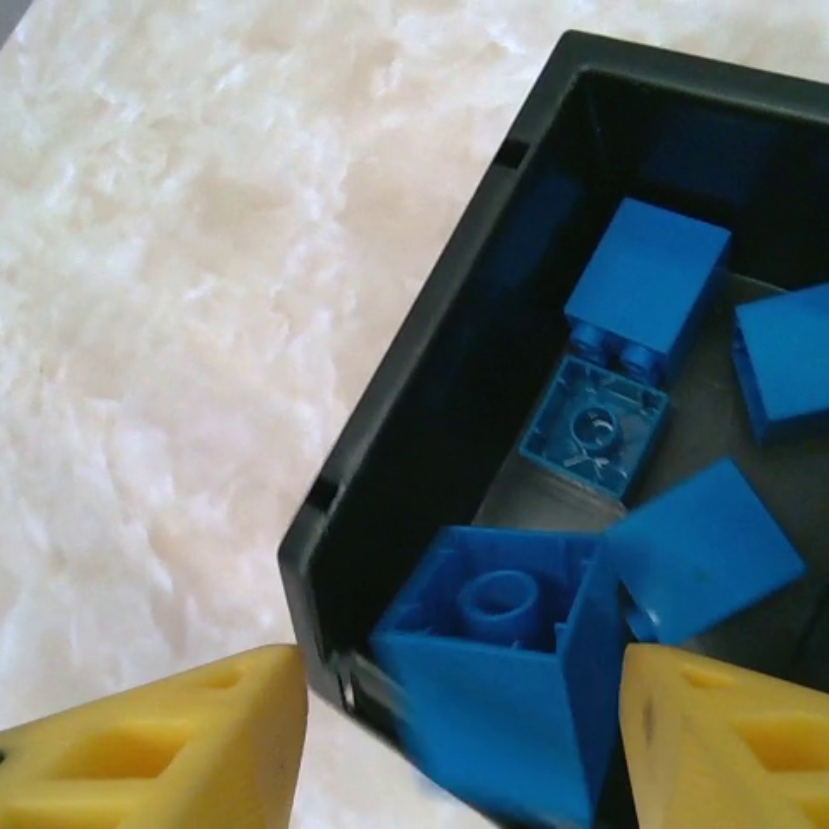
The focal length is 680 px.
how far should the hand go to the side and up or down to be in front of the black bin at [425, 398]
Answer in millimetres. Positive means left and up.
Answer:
(+8, +7)
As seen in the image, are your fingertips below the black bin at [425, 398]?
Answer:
yes
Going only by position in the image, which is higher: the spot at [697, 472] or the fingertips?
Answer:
the spot at [697, 472]
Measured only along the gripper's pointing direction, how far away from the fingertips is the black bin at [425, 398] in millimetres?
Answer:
79
